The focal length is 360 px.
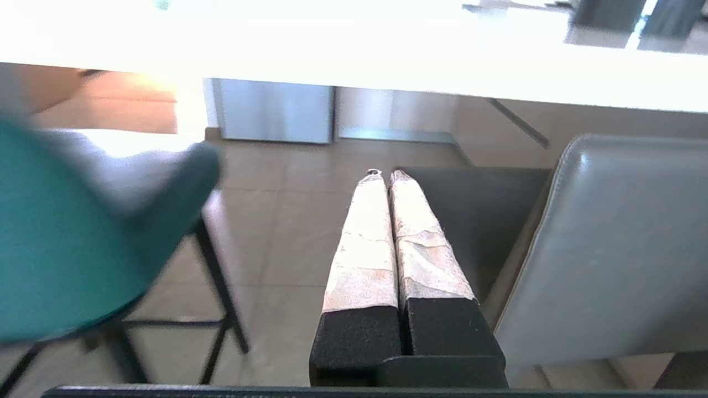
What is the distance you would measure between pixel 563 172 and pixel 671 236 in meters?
0.186

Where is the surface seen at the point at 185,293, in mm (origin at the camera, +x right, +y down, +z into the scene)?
(-530, 279, 1101)

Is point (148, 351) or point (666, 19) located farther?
point (148, 351)

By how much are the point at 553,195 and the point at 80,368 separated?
43.38 inches

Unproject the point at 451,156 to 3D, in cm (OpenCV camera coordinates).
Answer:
(49.6, -24.7, 188.3)

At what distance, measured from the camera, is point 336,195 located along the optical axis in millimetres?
1672

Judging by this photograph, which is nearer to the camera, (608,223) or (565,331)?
(608,223)

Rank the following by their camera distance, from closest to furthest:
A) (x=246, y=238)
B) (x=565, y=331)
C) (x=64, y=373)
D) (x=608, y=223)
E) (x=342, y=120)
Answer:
(x=608, y=223) → (x=565, y=331) → (x=64, y=373) → (x=246, y=238) → (x=342, y=120)

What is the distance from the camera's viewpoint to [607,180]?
31.6cm

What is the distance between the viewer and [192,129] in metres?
2.094

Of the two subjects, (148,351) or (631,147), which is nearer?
(631,147)

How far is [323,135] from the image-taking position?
213.3 centimetres

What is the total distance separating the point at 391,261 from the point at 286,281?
3.791ft

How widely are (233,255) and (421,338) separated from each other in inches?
51.08

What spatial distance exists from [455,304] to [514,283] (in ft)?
1.080

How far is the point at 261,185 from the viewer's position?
65.72 inches

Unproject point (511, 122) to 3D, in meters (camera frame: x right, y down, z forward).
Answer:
(0.577, -0.301, 1.333)

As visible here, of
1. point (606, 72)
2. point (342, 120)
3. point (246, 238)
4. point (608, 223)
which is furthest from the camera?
point (342, 120)

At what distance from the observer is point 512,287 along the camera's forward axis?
14.72 inches

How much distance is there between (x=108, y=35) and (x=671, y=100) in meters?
0.433

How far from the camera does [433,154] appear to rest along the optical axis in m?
2.145

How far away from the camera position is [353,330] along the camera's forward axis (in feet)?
0.238

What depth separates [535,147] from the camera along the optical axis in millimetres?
1198
